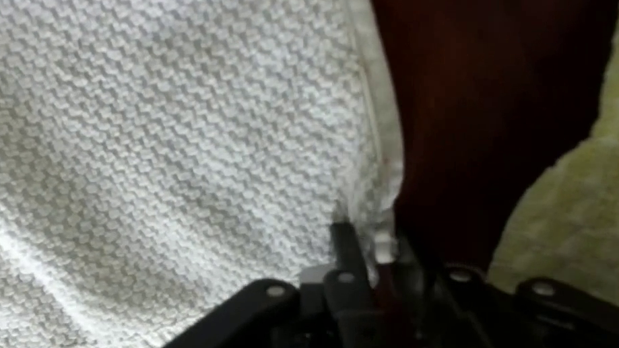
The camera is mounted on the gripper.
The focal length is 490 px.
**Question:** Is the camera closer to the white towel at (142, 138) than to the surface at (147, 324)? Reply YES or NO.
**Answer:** YES.

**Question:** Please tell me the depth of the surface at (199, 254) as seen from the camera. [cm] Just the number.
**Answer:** 18

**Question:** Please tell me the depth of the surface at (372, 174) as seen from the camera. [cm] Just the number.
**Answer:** 16

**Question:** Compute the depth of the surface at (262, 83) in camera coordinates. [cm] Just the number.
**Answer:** 15

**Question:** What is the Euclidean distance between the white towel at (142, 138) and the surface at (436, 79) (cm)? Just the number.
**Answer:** 10

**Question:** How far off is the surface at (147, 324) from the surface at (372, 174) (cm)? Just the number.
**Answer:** 11

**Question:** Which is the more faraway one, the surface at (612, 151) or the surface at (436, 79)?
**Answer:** surface at (436, 79)

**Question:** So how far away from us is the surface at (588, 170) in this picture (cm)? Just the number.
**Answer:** 13

